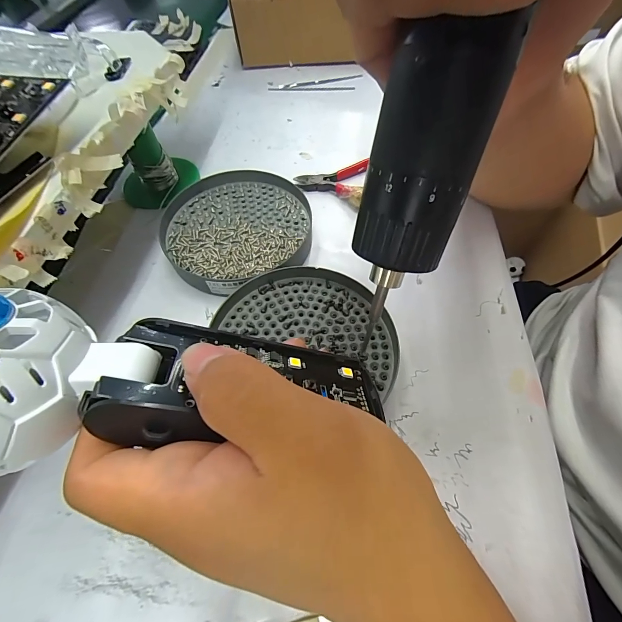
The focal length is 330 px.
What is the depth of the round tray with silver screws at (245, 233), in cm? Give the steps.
Opposite edges: (159, 233), (312, 233)
Actual span: about 12.1 cm
Span in the image = 312 - 159 = 153 px
Distance from the camera = focal length * actual span / span in the image = 330 * 12.1 / 153 = 26.1 cm
